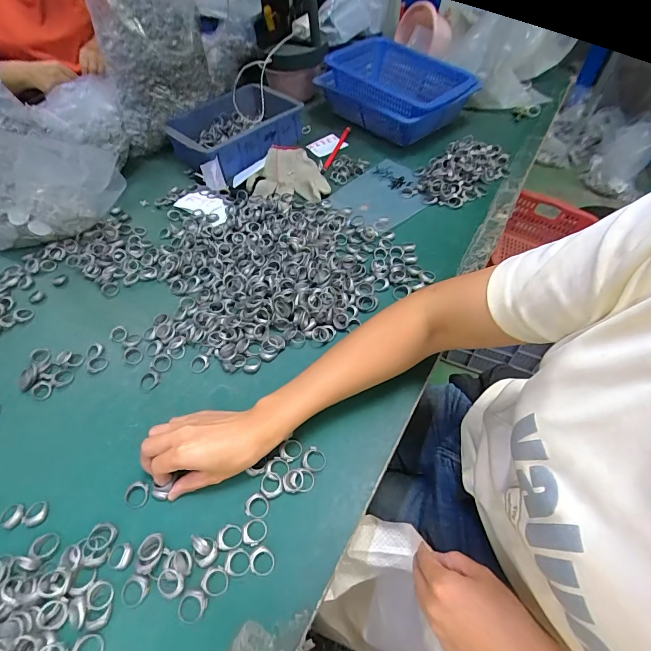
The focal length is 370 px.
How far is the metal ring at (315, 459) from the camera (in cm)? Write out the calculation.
Edges: (313, 446), (313, 472)
True span across the line of sight: about 2.7 cm
Span in the image = 472 - 446 = 26 px
Depth = focal length * true span / span in the image = 370 * 2.7 / 26 = 38.4 cm
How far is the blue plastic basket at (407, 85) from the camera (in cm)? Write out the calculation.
Edges: (324, 57), (458, 115)
True span across the line of sight: about 31.4 cm
Span in the image = sqrt((458 - 324)^2 + (115 - 57)^2) = 146 px
Depth = focal length * true span / span in the image = 370 * 31.4 / 146 = 79.6 cm
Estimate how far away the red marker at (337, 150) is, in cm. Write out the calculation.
Edges: (350, 126), (324, 170)
True span across the line of sight: about 10.4 cm
Span in the image = sqrt((350 - 324)^2 + (170 - 126)^2) = 51 px
Depth = focal length * true span / span in the image = 370 * 10.4 / 51 = 75.5 cm
